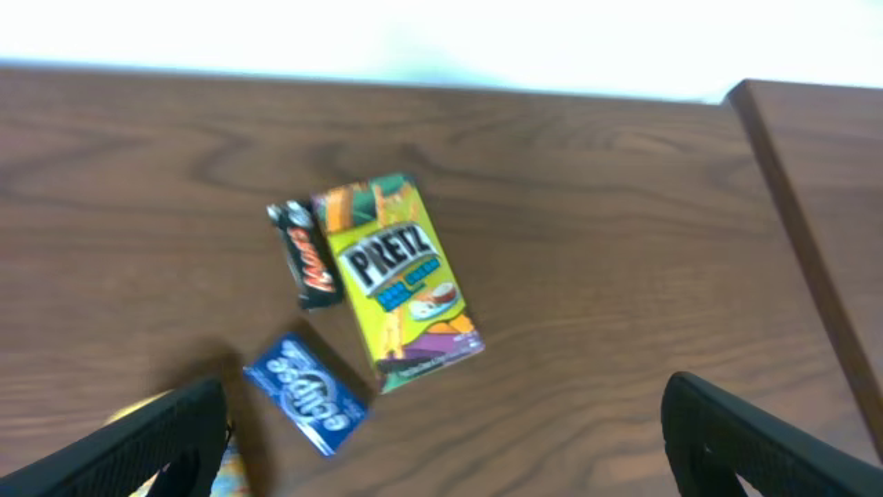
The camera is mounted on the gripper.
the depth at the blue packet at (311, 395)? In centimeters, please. 28.3 cm
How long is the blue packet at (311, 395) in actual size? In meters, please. 0.074 m
